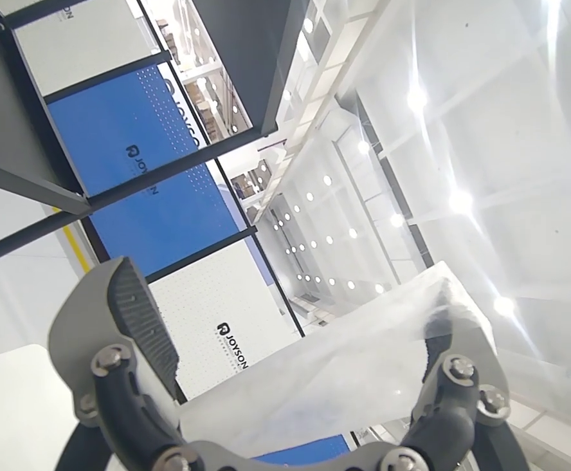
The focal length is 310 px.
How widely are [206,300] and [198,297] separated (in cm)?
6.5

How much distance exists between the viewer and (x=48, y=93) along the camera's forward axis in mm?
2250

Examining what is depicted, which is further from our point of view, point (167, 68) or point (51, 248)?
point (167, 68)

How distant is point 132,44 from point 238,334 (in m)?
2.325

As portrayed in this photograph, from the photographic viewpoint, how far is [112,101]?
7.641 feet

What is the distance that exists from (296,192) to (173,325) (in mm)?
7263

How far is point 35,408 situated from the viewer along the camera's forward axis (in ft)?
1.216

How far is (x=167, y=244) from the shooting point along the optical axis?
7.562ft

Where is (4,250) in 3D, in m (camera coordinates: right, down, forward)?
(-0.460, 0.023, 0.491)

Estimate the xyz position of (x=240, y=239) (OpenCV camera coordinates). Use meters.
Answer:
(-0.339, 0.028, 2.385)

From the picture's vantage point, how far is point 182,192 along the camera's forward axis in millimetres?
2354

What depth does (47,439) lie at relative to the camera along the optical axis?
35.9 cm

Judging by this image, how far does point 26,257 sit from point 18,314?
0.376 m

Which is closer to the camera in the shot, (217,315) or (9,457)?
(9,457)

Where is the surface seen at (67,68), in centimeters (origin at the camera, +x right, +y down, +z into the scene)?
(-158.8, -121.3, 228.4)

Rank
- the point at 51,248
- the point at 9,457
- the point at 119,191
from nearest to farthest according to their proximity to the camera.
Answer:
the point at 9,457, the point at 119,191, the point at 51,248

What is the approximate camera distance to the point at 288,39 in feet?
1.116

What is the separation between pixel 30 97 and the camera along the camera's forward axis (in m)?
0.506

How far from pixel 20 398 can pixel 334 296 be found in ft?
29.852

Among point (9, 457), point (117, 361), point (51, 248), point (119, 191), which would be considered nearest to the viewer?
point (117, 361)

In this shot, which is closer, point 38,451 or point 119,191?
point 38,451

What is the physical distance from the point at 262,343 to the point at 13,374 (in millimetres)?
2082

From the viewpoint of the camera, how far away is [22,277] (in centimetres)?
142.2
